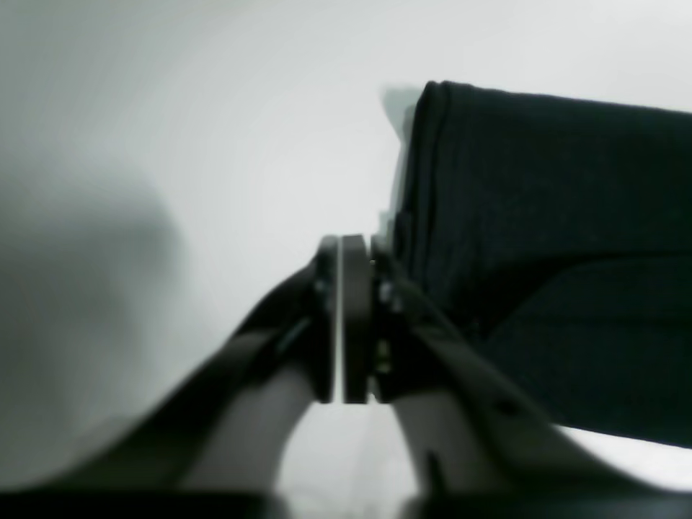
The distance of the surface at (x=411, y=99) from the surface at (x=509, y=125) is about 61 mm.
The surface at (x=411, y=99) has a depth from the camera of 239 mm.
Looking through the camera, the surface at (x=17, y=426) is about 212 mm away.
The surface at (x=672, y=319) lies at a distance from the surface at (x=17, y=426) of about 375 mm.
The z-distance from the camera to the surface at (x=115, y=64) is 244 mm.
